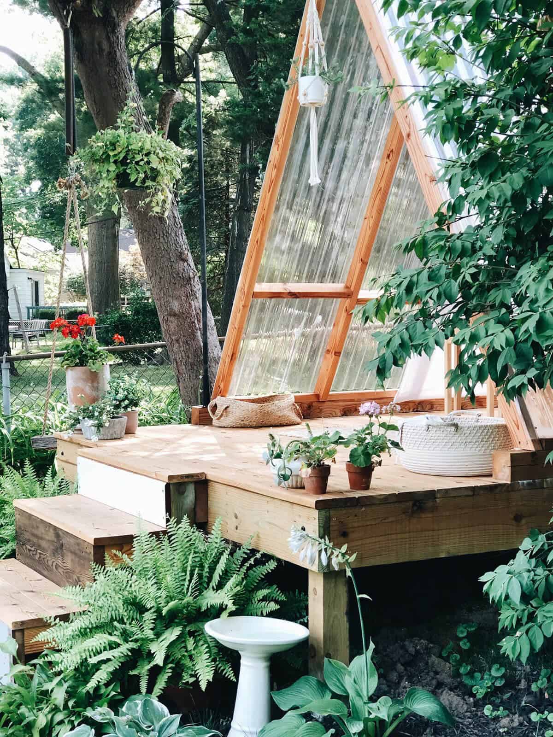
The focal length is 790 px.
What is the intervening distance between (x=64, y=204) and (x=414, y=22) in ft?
44.0

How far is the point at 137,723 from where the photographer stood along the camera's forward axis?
250 cm

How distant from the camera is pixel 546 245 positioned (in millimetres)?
2232

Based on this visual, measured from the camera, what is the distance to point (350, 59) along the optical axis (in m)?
5.19

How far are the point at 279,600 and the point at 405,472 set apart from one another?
0.77 metres

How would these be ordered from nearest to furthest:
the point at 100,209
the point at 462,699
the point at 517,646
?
the point at 517,646 → the point at 462,699 → the point at 100,209

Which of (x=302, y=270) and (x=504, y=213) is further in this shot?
(x=302, y=270)

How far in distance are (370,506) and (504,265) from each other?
3.42 ft

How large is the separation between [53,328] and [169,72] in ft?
25.0

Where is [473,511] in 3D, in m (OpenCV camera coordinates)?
(0.76, 0.55, 3.05)

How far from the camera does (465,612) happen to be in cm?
335

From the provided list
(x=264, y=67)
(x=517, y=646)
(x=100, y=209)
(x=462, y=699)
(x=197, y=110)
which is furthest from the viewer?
(x=264, y=67)

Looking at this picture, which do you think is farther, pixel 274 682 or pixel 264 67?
pixel 264 67

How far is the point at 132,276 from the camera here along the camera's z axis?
1870 cm

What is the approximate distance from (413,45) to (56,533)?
254 centimetres

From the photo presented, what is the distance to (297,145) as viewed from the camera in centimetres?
523

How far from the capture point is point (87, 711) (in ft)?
8.39

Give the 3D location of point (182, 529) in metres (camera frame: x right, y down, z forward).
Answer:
(-0.37, 0.64, 3.13)

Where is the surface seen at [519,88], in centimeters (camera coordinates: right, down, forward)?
(64, -74, 210)

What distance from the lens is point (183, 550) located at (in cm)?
307

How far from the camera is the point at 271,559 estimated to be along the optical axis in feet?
11.2

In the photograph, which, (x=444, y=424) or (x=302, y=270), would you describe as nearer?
(x=444, y=424)

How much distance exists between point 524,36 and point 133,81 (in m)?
4.75
